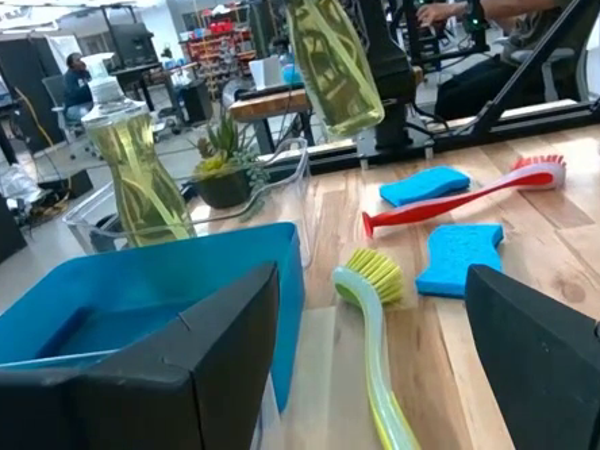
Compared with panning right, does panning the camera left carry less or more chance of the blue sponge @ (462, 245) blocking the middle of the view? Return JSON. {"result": "less"}
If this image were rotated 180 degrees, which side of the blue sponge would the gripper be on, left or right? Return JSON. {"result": "right"}
